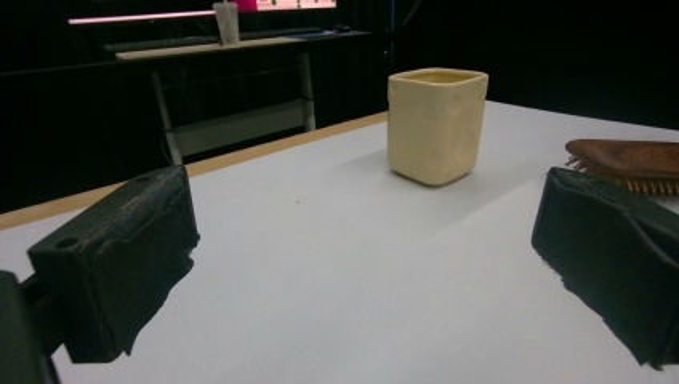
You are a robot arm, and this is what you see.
the cream square cup width (real) ... 9.8 centimetres
the brush at (625, 157) to the cream square cup at (437, 124) dist ... 20.3 centimetres
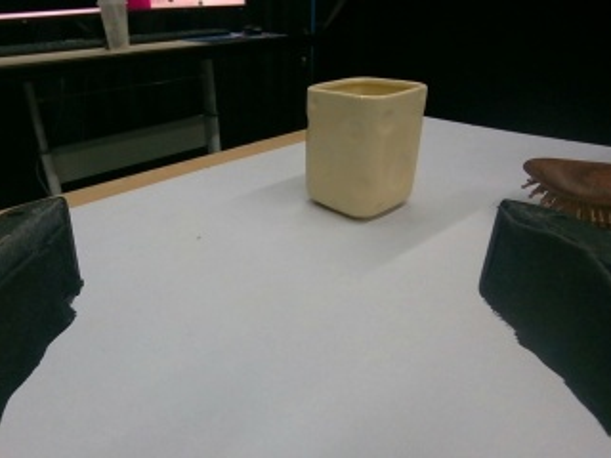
the cup width (real) ... 9.8 centimetres
